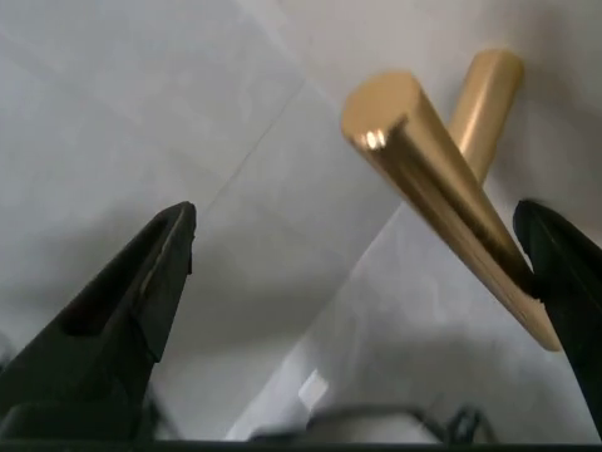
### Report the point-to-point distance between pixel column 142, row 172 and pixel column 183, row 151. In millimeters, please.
61 millimetres

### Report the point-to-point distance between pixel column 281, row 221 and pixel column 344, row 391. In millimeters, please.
373 millimetres

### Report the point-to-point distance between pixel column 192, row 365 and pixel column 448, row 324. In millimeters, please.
498 millimetres

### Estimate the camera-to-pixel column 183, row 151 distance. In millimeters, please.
569 millimetres

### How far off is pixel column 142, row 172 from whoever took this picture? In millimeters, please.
563 millimetres

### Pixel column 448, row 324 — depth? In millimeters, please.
740 millimetres

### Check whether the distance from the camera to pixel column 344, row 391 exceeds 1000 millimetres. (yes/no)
no

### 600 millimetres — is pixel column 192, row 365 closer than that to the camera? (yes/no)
no

